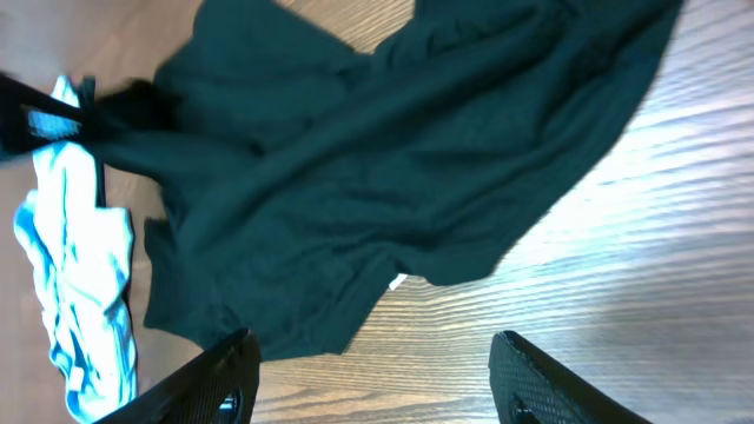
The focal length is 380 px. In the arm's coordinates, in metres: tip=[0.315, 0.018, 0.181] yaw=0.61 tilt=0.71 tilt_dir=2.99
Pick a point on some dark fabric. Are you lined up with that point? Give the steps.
Dark fabric: pixel (355, 169)
Spot straight below the gripper: (524, 271)
Offset right in the picture ≈ -0.135 m
Offset up in the picture ≈ 0.079 m
Picture right, in the arm's axes = (cos(yaw), sin(yaw)) = (cos(0.61), sin(0.61)) = (0.820, 0.573)
Picture up, in the arm's axes = (-sin(yaw), cos(yaw)) = (-0.573, 0.820)
Move = offset right * picture right + offset up * picture up = -0.135 * (0.820, 0.573) + 0.079 * (-0.573, 0.820) = (-0.156, -0.013) m
Target = tip + move = (0.315, 0.018) + (-0.156, -0.013) = (0.159, 0.005) m
Length of the move = sqrt((-0.156)^2 + (-0.013)^2) = 0.157 m
Lined up (within 0.02 m)? 0.157 >= 0.02, so no
